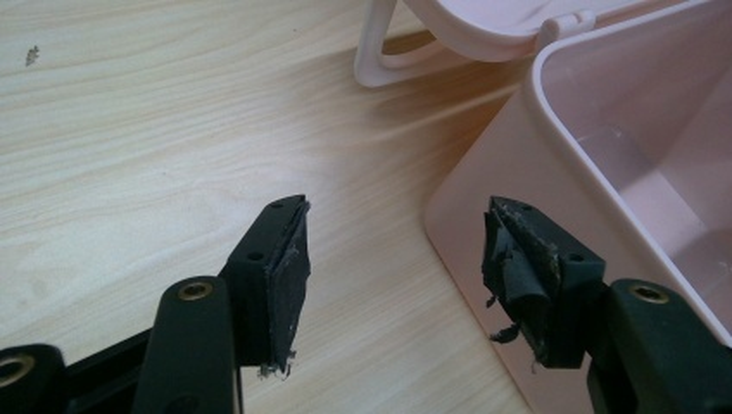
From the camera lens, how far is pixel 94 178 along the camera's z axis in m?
0.21

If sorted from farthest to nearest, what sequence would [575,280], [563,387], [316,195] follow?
1. [316,195]
2. [563,387]
3. [575,280]

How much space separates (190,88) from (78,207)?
97 millimetres

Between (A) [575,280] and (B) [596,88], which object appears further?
(B) [596,88]

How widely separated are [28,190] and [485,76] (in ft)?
1.02

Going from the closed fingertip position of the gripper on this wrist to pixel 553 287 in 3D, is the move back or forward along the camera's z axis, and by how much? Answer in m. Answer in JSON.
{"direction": "back", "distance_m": 0.040}

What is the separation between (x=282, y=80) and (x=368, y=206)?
10.8cm

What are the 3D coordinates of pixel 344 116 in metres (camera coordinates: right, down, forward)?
(-0.015, -0.062, 0.257)

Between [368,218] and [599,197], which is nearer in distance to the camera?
[599,197]

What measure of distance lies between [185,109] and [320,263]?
13.0cm

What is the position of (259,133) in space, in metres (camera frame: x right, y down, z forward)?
(-0.068, -0.047, 0.239)

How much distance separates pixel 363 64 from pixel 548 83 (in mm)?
110

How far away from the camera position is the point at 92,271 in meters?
0.19

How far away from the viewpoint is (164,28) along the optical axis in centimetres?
25.6

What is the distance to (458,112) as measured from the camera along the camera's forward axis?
0.28 metres

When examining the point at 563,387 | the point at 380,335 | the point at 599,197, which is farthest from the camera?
the point at 380,335

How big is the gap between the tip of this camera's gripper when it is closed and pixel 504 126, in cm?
6.5

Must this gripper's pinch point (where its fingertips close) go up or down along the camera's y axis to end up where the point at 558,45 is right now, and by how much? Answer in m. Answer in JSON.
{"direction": "up", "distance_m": 0.065}

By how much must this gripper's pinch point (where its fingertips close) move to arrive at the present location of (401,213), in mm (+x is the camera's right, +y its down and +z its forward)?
(13, -4, 123)

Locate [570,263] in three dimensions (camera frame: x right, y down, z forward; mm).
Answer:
(39, 11, 71)

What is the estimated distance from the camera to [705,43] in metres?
0.22

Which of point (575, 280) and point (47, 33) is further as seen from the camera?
point (47, 33)

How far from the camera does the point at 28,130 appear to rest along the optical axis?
211 mm

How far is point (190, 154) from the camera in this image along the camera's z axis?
22.4cm

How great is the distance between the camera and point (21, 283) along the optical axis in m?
0.18

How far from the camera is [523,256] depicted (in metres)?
0.09

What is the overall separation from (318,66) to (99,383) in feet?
0.81
